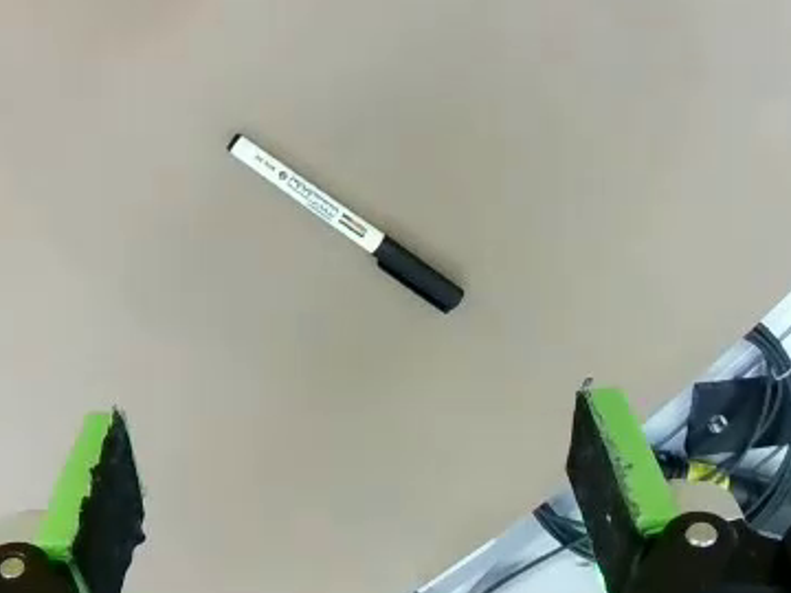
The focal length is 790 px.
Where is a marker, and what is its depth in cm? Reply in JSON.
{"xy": [396, 258], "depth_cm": 38.7}
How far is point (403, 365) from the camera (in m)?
0.415
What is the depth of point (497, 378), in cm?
41.3
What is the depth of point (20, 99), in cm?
38.9
